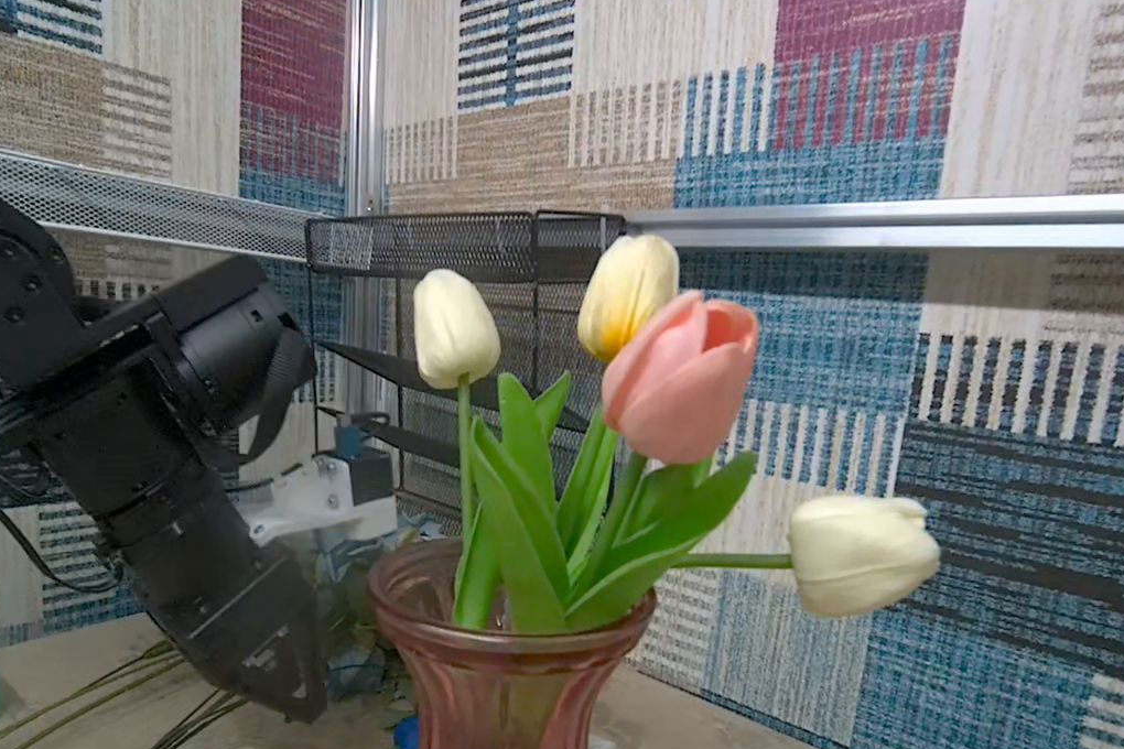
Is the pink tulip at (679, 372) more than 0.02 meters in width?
yes
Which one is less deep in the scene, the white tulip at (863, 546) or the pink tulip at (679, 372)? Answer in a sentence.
When the white tulip at (863, 546) and the pink tulip at (679, 372) are compared by distance to the camera, the closer is the pink tulip.
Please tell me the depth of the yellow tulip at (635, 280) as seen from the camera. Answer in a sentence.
The distance from the camera to the yellow tulip at (635, 280) is 0.261 meters.
